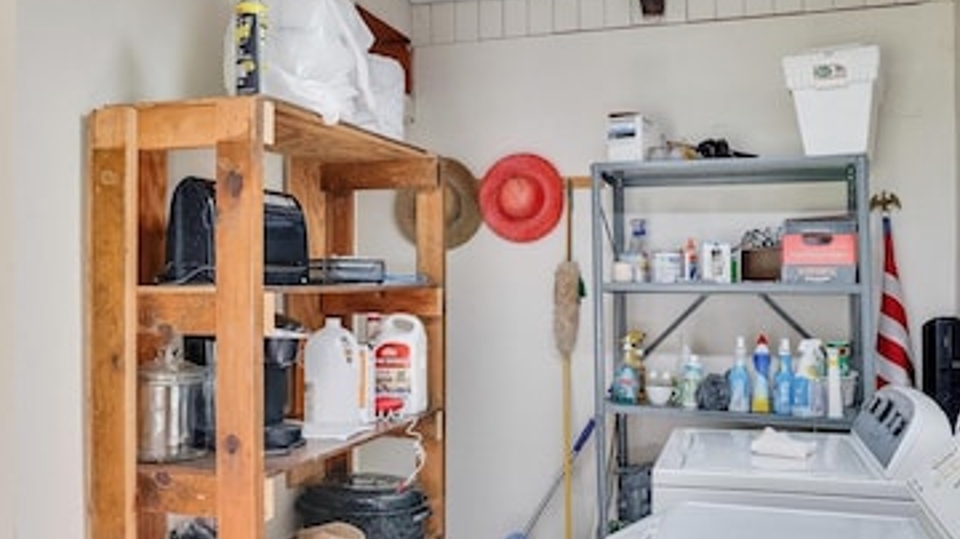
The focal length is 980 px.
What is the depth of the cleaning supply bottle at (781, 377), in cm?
326.2
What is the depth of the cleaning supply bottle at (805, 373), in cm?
322.7
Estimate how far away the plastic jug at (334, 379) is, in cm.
268.4
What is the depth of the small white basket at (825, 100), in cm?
312.3
